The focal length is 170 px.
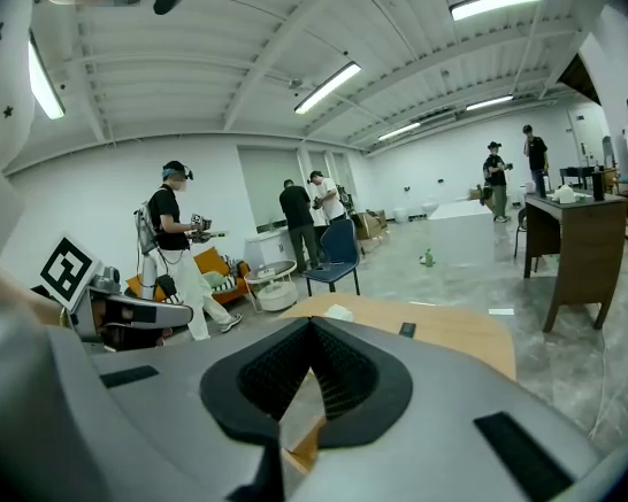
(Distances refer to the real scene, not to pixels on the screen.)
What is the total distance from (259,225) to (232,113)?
194.1cm

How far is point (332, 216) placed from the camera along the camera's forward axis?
2663mm

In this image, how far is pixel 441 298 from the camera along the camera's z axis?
1322mm

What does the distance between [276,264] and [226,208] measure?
1393mm

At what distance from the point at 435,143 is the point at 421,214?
2128mm

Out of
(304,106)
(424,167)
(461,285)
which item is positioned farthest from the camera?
(424,167)

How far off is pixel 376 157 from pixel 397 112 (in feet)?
6.335

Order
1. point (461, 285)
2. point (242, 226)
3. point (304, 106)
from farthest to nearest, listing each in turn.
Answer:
1. point (242, 226)
2. point (304, 106)
3. point (461, 285)

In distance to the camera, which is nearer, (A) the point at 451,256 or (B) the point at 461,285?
(B) the point at 461,285

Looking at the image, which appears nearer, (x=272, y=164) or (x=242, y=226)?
(x=242, y=226)

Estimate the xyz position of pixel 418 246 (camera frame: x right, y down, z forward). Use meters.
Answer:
(1.798, -0.048, 2.733)

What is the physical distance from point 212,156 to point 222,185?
0.542m

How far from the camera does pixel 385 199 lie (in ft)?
17.442

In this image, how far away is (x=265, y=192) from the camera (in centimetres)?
314.9

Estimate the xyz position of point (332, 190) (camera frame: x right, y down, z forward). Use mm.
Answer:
(285, -903, 2451)

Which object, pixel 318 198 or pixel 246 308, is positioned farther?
pixel 318 198

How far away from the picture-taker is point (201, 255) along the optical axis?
86.06 inches

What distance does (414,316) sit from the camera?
0.644 metres

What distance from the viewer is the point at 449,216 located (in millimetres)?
1699

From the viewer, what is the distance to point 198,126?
2023 mm

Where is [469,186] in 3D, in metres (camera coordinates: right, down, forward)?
(4.175, -1.594, 3.467)

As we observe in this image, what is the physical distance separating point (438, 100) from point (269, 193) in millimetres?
4264

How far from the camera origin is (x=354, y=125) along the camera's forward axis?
358.9cm
